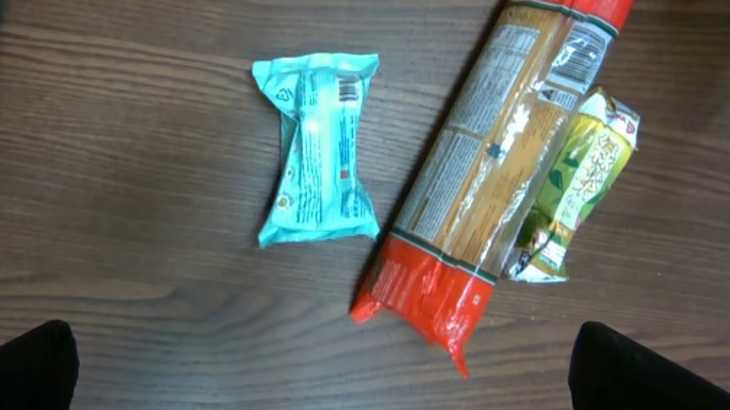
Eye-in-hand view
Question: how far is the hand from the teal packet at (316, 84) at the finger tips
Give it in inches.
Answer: 9.0 inches

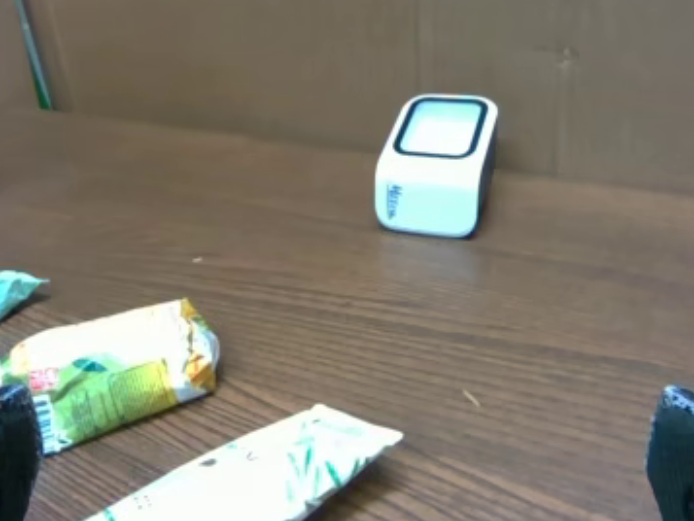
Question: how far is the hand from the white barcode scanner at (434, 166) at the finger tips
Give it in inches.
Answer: 17.3 inches

